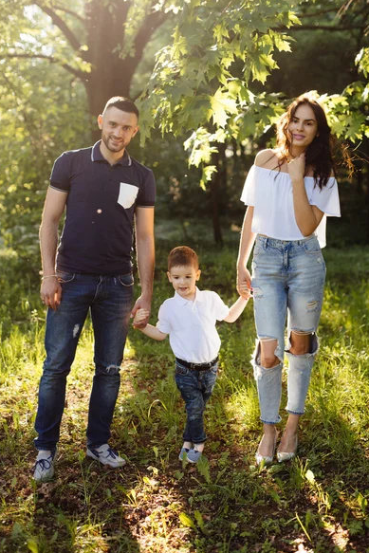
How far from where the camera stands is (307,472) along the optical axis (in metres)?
3.51

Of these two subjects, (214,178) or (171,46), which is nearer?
(171,46)

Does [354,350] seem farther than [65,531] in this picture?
Yes

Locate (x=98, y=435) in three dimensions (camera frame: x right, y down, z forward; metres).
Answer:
(-0.56, 1.04, 3.91)

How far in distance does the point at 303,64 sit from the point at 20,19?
7.46 m

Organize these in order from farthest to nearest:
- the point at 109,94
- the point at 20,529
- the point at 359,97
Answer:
the point at 109,94 > the point at 359,97 > the point at 20,529

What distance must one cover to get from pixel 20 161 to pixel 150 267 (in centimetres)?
735

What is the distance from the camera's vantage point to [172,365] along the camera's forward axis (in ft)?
18.9

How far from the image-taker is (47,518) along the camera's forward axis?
3322 mm

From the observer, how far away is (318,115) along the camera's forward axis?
3.51 meters

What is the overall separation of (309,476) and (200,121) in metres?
2.30

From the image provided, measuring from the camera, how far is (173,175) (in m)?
14.8

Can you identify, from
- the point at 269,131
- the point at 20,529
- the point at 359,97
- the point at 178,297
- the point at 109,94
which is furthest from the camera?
the point at 269,131

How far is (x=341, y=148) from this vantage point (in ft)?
12.3

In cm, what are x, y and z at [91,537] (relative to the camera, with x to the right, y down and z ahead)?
(-48, 136, 314)

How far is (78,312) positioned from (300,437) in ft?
5.87

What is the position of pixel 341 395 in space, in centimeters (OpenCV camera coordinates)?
(119, 90, 455)

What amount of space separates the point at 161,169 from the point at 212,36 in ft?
31.0

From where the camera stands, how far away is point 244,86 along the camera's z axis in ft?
14.5

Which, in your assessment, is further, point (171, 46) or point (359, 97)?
point (359, 97)

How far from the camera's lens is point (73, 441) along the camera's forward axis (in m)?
4.25

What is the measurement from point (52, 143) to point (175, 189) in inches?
330

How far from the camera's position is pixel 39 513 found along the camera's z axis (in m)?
3.35
